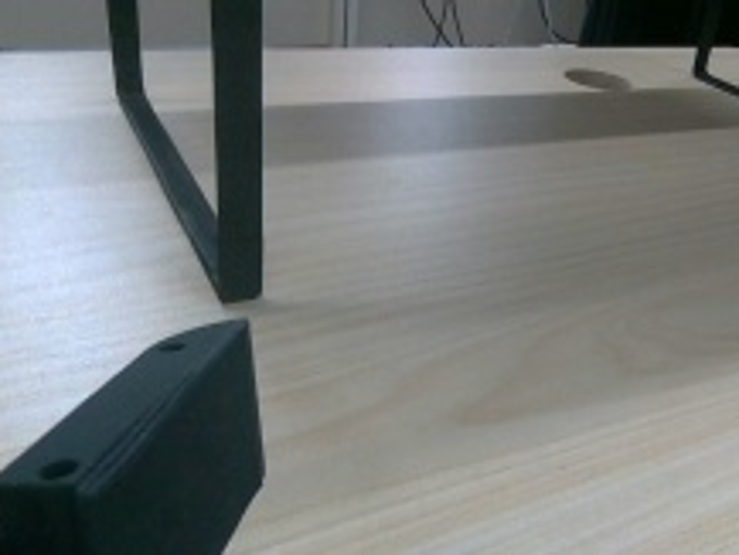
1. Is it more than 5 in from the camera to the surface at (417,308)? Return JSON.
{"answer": true}
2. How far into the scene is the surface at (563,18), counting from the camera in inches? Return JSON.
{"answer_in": 70.9}
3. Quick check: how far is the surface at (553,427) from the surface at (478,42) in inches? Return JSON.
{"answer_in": 64.1}
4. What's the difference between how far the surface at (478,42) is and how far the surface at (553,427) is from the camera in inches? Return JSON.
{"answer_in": 59.1}
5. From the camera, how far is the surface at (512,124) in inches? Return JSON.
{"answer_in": 19.9}
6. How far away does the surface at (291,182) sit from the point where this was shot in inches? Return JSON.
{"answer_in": 15.1}
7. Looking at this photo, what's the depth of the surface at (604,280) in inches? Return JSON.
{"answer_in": 12.4}
